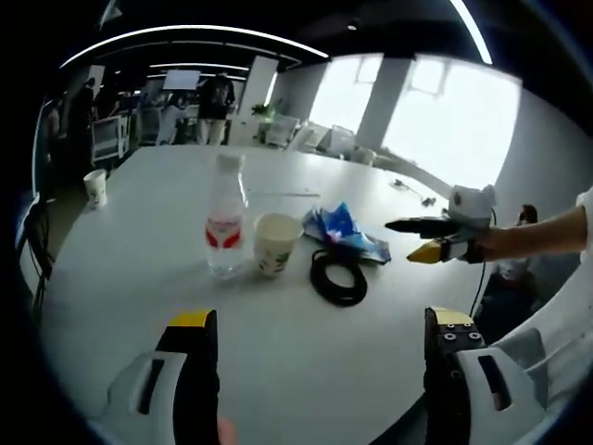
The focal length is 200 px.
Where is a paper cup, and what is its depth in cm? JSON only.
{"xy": [275, 245], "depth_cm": 25.5}
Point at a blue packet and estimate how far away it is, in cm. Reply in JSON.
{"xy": [341, 230], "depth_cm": 43.1}
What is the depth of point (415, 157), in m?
2.23
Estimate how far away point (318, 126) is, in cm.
355.6
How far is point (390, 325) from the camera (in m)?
0.28
